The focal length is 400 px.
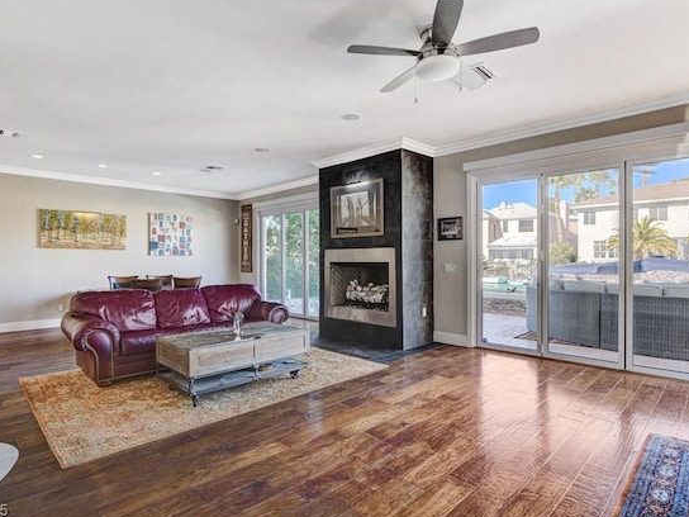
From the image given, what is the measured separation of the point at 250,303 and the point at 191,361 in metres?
2.23

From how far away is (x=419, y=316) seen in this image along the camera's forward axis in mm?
5485

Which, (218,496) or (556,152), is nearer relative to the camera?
(218,496)

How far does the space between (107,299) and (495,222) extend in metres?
4.72

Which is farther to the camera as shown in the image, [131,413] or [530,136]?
[530,136]

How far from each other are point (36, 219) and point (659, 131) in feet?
28.8

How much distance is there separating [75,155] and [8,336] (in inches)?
118

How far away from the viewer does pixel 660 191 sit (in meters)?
4.02

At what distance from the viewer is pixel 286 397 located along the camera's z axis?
11.4 feet

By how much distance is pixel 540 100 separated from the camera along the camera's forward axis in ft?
12.7

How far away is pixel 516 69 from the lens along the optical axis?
3220mm

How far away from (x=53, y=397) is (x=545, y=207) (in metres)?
5.39

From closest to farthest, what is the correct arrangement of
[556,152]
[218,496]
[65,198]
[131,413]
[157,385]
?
[218,496], [131,413], [157,385], [556,152], [65,198]

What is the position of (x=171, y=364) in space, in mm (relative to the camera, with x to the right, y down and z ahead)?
(-1526, 931, 3524)

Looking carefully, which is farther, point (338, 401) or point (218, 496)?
point (338, 401)

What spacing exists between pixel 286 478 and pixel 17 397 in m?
2.82

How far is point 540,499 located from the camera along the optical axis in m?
2.03

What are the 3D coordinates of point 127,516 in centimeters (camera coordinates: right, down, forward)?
(-102, 121, 188)

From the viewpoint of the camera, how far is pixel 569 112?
13.8ft

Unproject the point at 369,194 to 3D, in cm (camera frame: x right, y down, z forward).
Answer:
(34, -89, 556)

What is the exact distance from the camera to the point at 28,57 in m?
2.96

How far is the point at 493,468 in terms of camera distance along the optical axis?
2.33 metres

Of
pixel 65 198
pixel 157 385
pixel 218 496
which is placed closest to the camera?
pixel 218 496
